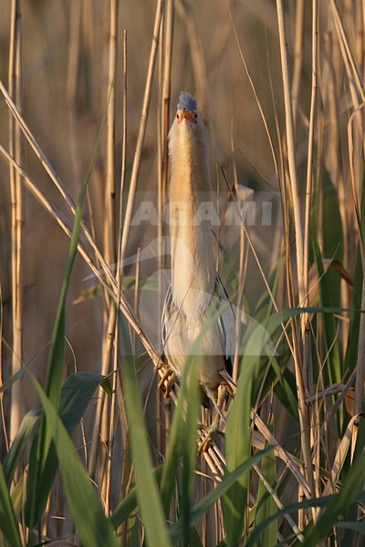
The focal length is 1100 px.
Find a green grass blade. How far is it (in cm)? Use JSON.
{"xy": [55, 367], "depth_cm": 75.3}
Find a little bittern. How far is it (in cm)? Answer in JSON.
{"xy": [193, 263], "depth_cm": 99.5}
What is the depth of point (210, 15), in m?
1.29
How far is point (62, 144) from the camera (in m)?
1.32
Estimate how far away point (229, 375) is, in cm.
102.6
